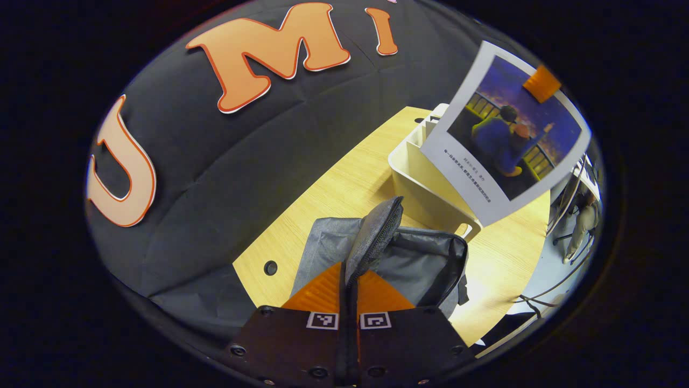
1. Compare the depth of the white bookshelf at pixel column 425, row 188 and the wooden table at pixel column 334, row 188; which is closer to the camera?
The white bookshelf, it seems.
2. Compare the depth of the spot at pixel column 388, row 233 and the grey schoolbag at pixel column 414, row 264; which is closer to the camera?
The spot at pixel column 388, row 233, it seems.
3. Compare the depth of the spot at pixel column 266, row 199 and the spot at pixel column 405, row 122; which is closer to the camera?
The spot at pixel column 266, row 199, it seems.
4. Compare the depth of the spot at pixel column 454, row 102 and the spot at pixel column 316, row 73; which is closer to the camera?
The spot at pixel column 454, row 102, it seems.
5. please estimate depth for the spot at pixel column 217, row 274
Roughly 44.9 cm.
6. How far are the white bookshelf at pixel column 425, row 188 and the spot at pixel column 316, row 73 from each other?
I'd say 41.0 cm.
